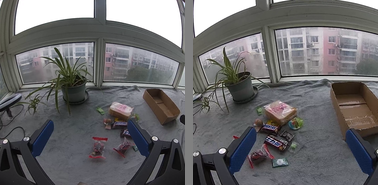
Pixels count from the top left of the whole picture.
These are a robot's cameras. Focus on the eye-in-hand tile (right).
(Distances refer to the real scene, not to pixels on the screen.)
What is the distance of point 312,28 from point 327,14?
0.381ft

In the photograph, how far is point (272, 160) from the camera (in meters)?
0.257

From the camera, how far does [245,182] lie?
0.657 ft

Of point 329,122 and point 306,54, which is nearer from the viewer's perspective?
point 329,122

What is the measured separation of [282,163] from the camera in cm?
24.2

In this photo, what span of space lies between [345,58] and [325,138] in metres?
0.446

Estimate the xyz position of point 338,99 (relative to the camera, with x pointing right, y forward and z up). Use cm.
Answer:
(22.5, 42.1, -2.6)

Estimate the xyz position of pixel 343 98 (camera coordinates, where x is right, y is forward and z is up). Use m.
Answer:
(0.249, 0.421, -0.024)

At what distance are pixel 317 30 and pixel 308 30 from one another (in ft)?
0.150

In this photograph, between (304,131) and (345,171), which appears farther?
(304,131)

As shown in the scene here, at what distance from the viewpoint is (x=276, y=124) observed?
1.180 ft

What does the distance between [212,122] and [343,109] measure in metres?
0.585

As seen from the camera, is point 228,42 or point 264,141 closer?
point 264,141

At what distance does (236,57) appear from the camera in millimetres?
614

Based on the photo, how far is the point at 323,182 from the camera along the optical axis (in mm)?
180

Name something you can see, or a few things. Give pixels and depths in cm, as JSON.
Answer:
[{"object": "empty cardboard box", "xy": [359, 108], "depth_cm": 35.4}]

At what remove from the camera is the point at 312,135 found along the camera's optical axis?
12.04 inches

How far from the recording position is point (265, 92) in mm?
562
